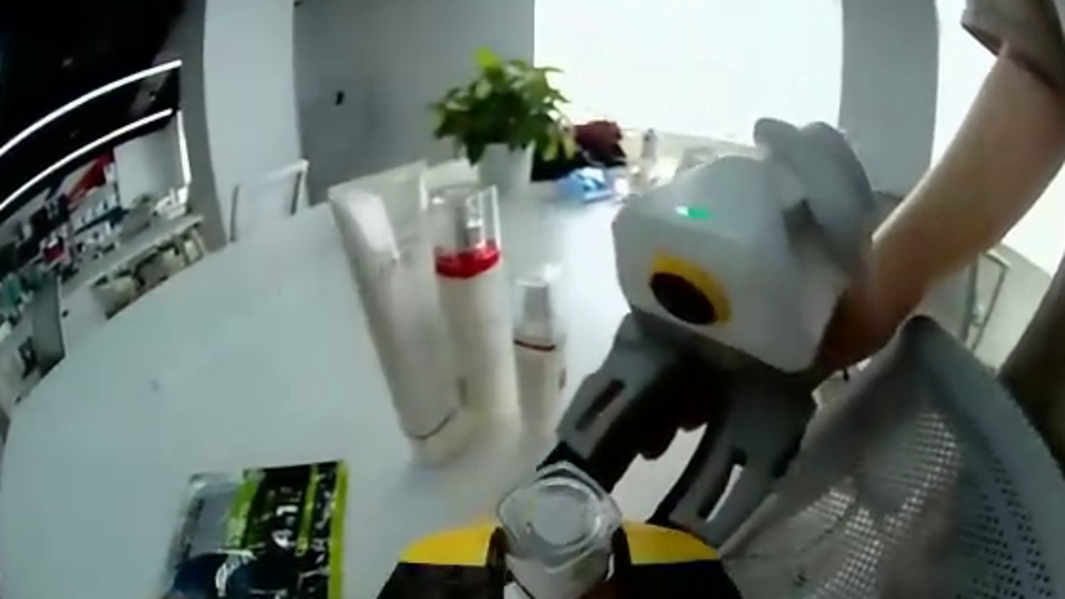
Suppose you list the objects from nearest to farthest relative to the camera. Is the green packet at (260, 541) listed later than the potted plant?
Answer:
No.
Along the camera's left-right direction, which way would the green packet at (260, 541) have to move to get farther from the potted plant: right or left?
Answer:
Left.
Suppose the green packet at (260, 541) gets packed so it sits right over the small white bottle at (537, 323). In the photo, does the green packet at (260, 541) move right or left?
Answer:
Right.
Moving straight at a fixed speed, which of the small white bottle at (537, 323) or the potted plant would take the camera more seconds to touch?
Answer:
The potted plant.
